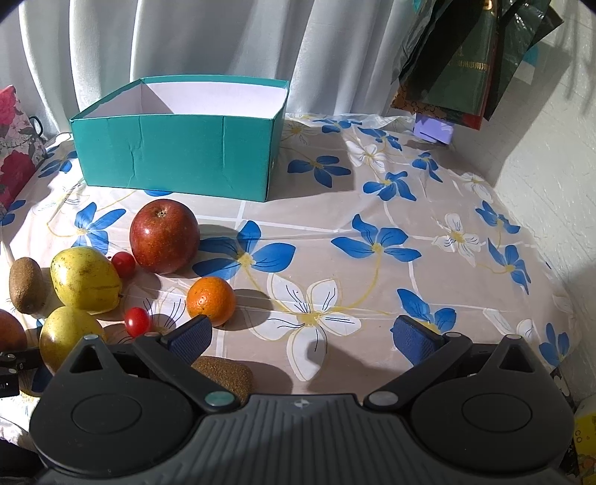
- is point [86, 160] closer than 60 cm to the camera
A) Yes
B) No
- A)
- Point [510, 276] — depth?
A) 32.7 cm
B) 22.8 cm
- A)
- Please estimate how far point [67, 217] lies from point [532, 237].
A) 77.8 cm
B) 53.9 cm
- A)
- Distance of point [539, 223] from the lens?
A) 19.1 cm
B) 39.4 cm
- B)
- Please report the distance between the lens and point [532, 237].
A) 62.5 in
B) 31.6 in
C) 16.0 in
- C)
